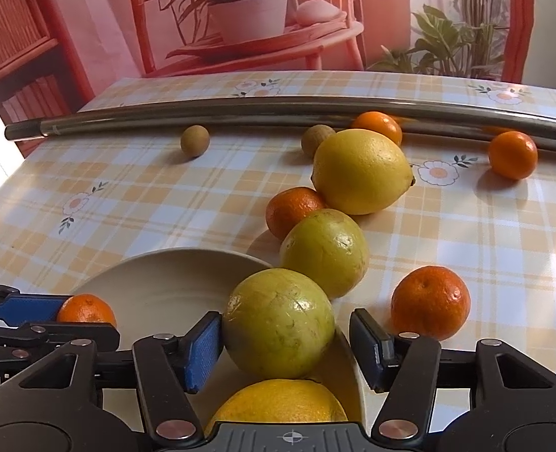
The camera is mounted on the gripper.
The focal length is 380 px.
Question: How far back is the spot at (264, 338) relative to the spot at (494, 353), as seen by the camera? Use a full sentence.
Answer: Subtracting the depth of the spot at (494, 353) from that of the spot at (264, 338) gives 4.6 cm.

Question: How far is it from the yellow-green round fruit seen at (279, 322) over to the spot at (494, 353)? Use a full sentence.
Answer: The distance from the yellow-green round fruit seen at (279, 322) to the spot at (494, 353) is 7.0 cm.

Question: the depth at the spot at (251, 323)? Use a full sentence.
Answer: Relative to the camera, the spot at (251, 323) sits at a depth of 12.5 cm.

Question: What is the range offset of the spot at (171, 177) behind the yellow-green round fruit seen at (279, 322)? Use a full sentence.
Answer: The range offset of the spot at (171, 177) beyond the yellow-green round fruit seen at (279, 322) is 20.0 cm.

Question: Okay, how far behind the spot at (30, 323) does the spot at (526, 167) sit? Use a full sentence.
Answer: The depth of the spot at (526, 167) exceeds that of the spot at (30, 323) by 8.1 cm.

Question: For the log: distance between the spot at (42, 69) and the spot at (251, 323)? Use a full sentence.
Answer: The distance from the spot at (42, 69) to the spot at (251, 323) is 67.4 cm.

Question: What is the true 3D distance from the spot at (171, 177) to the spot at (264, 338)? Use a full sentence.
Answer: The spot at (171, 177) and the spot at (264, 338) sit about 23.4 cm from each other.

